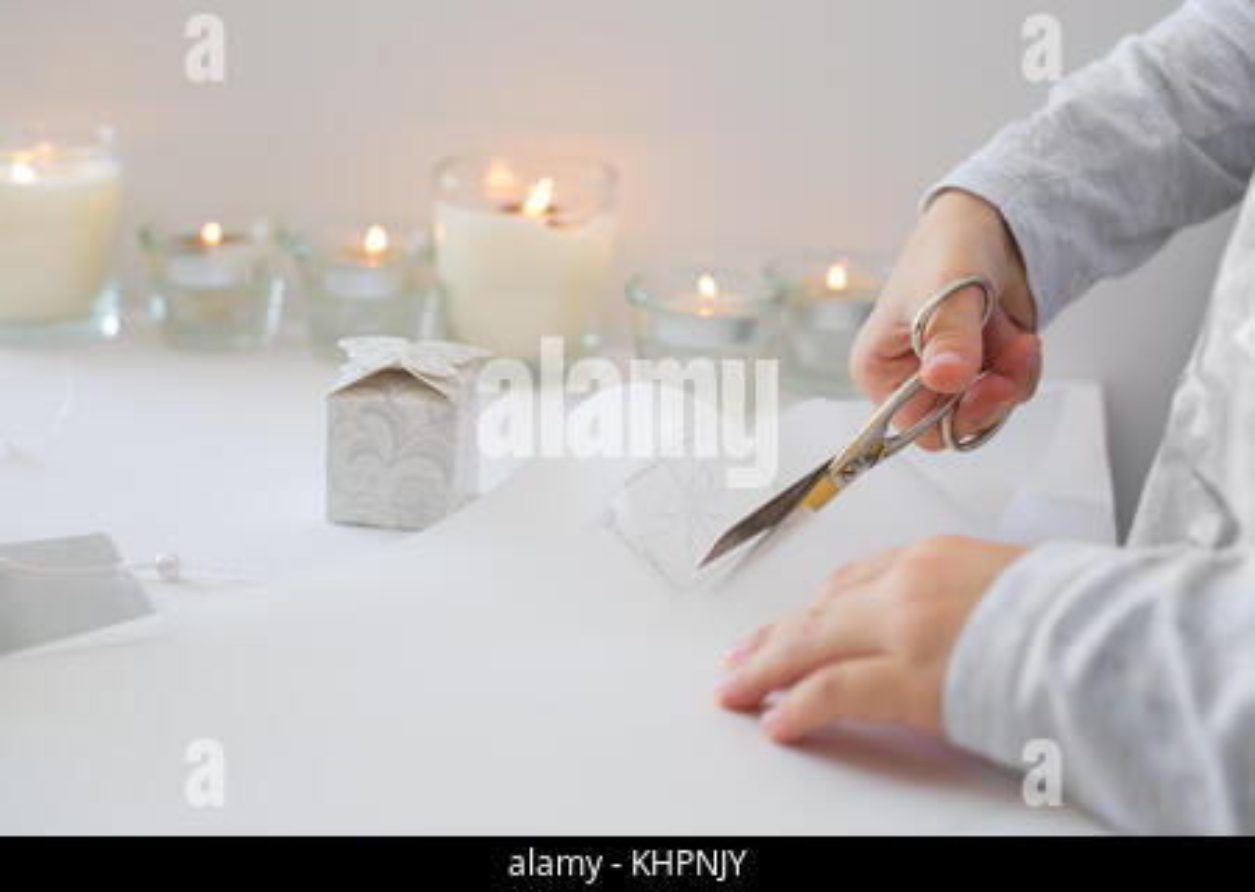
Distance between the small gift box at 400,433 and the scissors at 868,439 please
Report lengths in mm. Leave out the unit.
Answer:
170
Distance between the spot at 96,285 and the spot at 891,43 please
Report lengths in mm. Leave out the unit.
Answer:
342
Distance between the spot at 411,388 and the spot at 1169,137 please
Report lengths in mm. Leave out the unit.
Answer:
274
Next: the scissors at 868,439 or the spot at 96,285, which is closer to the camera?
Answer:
scissors at 868,439
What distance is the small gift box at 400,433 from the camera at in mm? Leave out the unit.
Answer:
857
